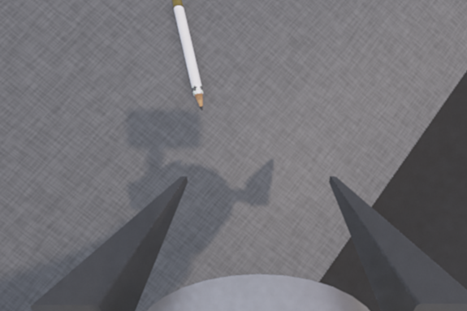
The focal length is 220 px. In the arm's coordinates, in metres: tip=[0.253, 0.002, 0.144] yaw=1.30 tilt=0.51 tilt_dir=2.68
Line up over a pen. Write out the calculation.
Pen: pixel (188, 49)
Going straight down, the gripper lands at: (249, 170)
Gap right in the image ≈ -0.065 m
Gap up in the image ≈ 0.125 m
Image right, in the arm's axes = (cos(yaw), sin(yaw)) = (cos(1.30), sin(1.30)) = (0.267, 0.964)
Image up, in the arm's axes = (-sin(yaw), cos(yaw)) = (-0.964, 0.267)
Move = gap right × image right + gap up × image up = -0.065 × (0.267, 0.964) + 0.125 × (-0.964, 0.267) = (-0.138, -0.029) m
New position = tip + move = (0.253, 0.002) + (-0.138, -0.029) = (0.115, -0.027) m
Distance to move = √((-0.138)² + (-0.029)²) = 0.141 m
Lined up before moving (within 0.02 m)? 0.141 ≥ 0.02, so no
